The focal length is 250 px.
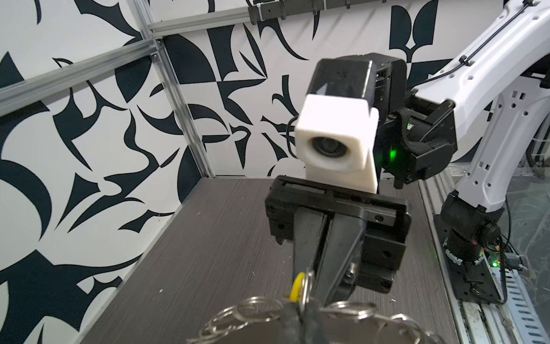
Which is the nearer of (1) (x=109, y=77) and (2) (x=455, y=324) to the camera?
(2) (x=455, y=324)

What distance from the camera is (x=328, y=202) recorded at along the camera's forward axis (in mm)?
164

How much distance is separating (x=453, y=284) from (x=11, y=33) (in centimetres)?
89.6

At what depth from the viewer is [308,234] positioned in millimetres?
154

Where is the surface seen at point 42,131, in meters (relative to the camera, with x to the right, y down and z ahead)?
(-0.441, -0.072, 0.527)

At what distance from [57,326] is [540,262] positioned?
956mm

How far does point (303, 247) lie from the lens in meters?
0.149

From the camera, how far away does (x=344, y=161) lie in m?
0.131

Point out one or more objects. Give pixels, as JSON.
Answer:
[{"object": "keyring", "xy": [350, 330]}]

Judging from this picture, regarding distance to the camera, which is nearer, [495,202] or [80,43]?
[495,202]

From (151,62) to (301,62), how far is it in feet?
1.428

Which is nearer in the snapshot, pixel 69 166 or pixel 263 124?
pixel 69 166

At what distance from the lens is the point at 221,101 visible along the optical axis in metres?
0.810

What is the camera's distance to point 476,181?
1.273 ft

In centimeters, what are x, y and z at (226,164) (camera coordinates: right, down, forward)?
(-17.3, -2.5, 95.2)

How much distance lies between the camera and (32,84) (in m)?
0.481

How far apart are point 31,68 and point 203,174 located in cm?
53.1

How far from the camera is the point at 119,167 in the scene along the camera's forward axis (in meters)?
0.673
